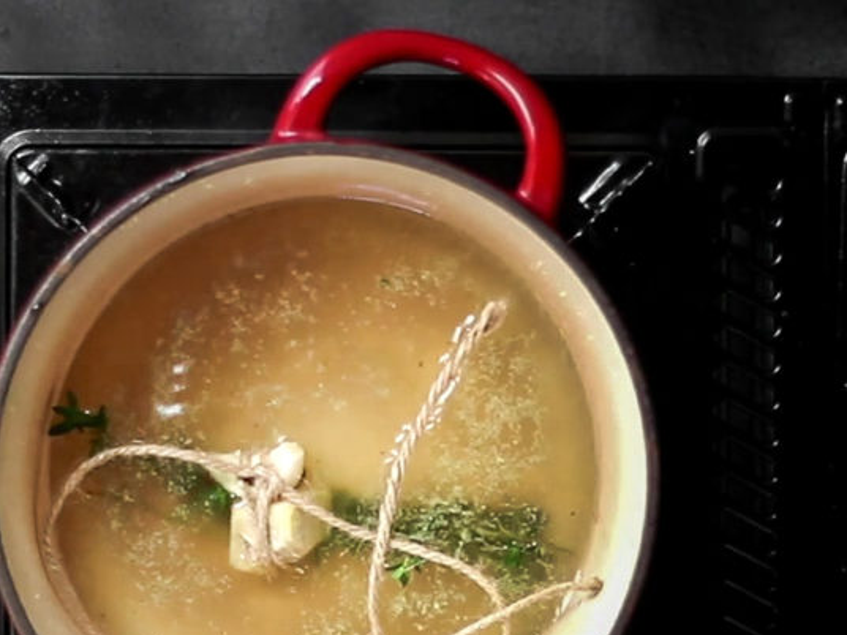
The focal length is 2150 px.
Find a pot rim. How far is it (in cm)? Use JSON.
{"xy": [2, 397], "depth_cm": 73.1}
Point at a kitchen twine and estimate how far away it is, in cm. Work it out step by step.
Pixel: (261, 548)
Edge pixels: (43, 544), (598, 582)
Span in pixels = √((598 - 43)² + (582 - 544)²) = 556 px
True span ≈ 20.3 cm
Distance from the camera = focal length × true span / span in pixels = 2150 × 20.3 / 556 = 78.5 cm
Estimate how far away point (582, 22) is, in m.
1.023
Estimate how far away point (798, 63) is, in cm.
102.3
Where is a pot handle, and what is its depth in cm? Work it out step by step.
Pixel: (451, 57)
Edge pixels: (312, 67), (561, 136)
Span in pixels = √((561 - 312)² + (136 - 67)²) = 258 px
True span ≈ 9.1 cm
Distance from the camera = focal length × true span / span in pixels = 2150 × 9.1 / 258 = 75.8 cm
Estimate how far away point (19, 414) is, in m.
0.755
